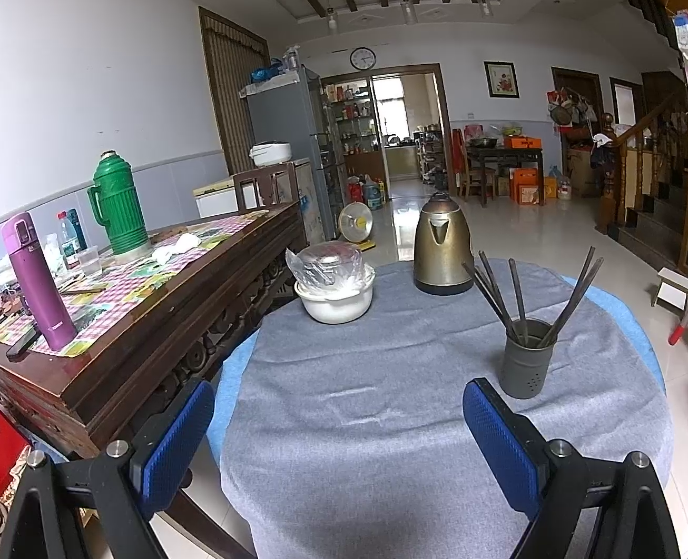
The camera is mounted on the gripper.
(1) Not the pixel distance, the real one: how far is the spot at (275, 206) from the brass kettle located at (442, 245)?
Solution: 60.3 centimetres
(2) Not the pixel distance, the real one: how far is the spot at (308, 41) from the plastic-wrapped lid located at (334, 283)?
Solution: 469.1 centimetres
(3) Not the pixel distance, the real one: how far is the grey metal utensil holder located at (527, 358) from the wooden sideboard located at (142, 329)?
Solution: 55.6 centimetres
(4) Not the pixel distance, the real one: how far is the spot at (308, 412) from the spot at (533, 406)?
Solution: 34.4 centimetres
